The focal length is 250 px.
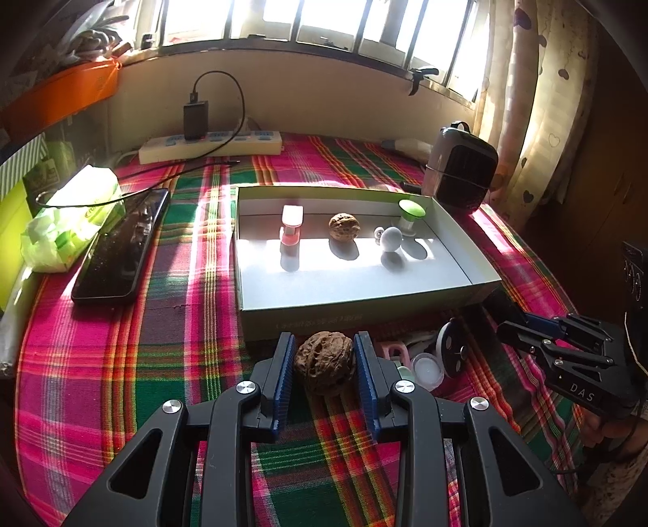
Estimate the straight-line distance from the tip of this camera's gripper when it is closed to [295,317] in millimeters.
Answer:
24

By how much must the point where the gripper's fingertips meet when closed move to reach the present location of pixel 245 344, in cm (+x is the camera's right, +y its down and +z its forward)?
(-5.2, 1.1, 2.4)

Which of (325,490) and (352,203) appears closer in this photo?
(325,490)

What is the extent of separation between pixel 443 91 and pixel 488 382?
2.243 ft

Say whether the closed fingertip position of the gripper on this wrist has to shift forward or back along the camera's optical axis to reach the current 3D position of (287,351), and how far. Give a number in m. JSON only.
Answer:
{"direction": "back", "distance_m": 0.028}

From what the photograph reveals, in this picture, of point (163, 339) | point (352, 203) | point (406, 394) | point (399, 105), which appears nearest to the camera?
point (406, 394)

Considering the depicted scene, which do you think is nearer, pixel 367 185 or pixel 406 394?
pixel 406 394

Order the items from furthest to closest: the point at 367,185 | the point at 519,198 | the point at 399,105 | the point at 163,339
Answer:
the point at 519,198 > the point at 399,105 > the point at 367,185 > the point at 163,339

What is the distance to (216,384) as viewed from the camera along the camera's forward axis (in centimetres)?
13.3

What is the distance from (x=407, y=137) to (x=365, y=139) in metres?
0.12

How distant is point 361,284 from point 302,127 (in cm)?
44.2

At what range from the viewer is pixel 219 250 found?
0.21 m

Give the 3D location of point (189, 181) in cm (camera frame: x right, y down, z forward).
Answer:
(-18.0, -12.6, 28.4)

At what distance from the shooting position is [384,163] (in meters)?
0.46

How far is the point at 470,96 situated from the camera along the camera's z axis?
51.0cm

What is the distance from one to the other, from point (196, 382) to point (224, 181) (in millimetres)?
257

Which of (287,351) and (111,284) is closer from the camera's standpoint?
(287,351)

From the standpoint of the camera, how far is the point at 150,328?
0.14 meters

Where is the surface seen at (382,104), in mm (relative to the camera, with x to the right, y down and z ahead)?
(141, -406, 482)

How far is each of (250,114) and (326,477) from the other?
1.881 feet

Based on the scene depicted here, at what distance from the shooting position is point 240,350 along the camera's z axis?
0.15 meters

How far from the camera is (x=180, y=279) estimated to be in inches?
7.05

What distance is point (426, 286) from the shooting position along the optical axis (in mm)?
227

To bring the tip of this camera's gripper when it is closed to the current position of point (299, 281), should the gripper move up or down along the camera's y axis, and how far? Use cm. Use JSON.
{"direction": "up", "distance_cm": 3.0}

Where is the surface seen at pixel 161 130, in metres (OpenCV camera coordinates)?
(-0.337, -0.301, 0.373)

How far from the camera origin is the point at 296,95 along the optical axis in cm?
42.7

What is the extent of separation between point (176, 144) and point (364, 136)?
427mm
